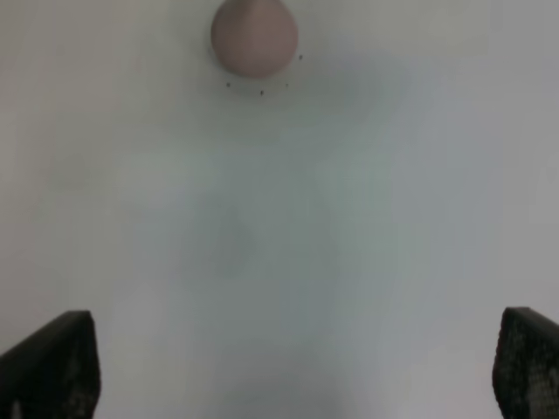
Estimate the camera's range to the peach at (254,37). Round it. Reply in plain English.
=> The depth is 16 inches.
How far away from the viewer does pixel (229,347) sit? Round it. Reply in plain English.
=> Estimated at 14 inches.
How far is pixel (287,20) from where the picture was taken? Round it. Reply in plain English.
=> The depth is 16 inches.
Measure the straight-line distance from pixel (229,347) to the peach at (254,37). Round it. Reply in plain English.
=> About 9 inches.
Find the distance between pixel (177,183) and pixel (142,270). Round it. Reply in plain English.
=> It's about 3 inches.
What's the camera depth reading for pixel (210,266)? Round it. Reply in plain English.
=> The depth is 15 inches.
